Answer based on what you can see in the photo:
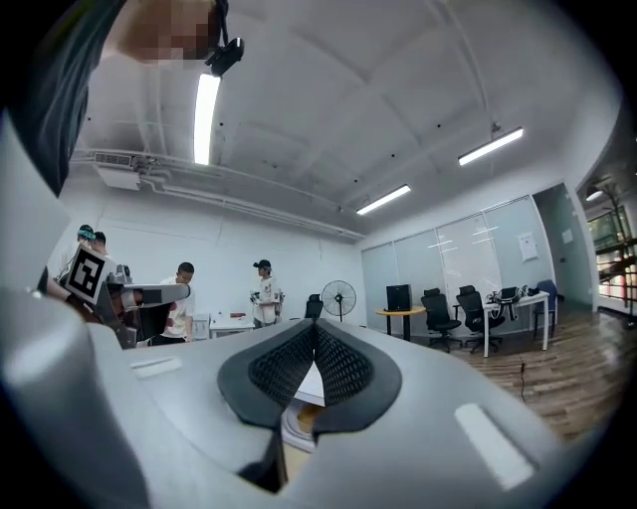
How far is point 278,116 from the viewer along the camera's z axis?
6.363ft

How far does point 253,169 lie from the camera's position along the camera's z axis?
3011 millimetres

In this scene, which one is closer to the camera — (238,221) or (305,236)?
(238,221)

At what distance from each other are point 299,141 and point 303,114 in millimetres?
557

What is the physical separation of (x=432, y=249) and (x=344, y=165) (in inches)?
110.98

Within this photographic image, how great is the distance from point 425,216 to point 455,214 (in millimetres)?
727

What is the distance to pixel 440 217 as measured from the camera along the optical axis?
2898 mm

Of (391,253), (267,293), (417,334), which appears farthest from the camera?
(391,253)

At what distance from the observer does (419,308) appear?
2473 mm

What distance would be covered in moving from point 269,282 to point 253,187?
238.5 centimetres

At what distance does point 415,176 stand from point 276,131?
3340 millimetres

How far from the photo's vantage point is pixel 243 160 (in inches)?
107.11

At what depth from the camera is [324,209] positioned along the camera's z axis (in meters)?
4.397

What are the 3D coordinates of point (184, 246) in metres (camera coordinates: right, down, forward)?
(-2.524, -0.082, 2.248)

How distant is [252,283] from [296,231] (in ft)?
5.623

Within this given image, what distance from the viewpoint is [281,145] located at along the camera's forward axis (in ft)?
8.282

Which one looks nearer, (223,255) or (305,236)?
(223,255)

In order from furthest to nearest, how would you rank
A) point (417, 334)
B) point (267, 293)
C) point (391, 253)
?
point (391, 253) → point (417, 334) → point (267, 293)

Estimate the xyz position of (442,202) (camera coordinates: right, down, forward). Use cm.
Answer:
(294.9, -114.9, 285.8)

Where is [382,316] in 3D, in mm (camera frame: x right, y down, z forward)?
(1786, 1853, 3765)

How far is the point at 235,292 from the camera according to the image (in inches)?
102.43

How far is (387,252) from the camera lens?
3985mm

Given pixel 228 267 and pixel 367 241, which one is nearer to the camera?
pixel 228 267
